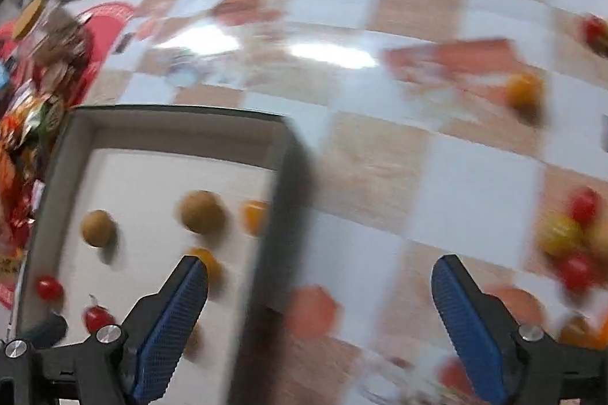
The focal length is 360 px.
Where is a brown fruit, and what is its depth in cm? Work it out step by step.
Location: (200, 208)
Edges: (197, 190), (206, 234)
Span in pixels = sqrt((206 - 197)^2 + (234 - 190)^2) = 45 px
Actual span ≈ 2.7 cm
Distance from the camera = focal length * actual span / span in pixels = 360 * 2.7 / 45 = 21.6 cm
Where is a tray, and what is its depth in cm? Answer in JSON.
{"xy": [126, 161], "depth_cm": 25.5}
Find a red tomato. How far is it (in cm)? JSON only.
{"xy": [585, 201], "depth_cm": 14.7}
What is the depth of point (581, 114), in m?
0.177
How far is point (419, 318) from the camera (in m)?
0.170
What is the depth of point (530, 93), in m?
0.176
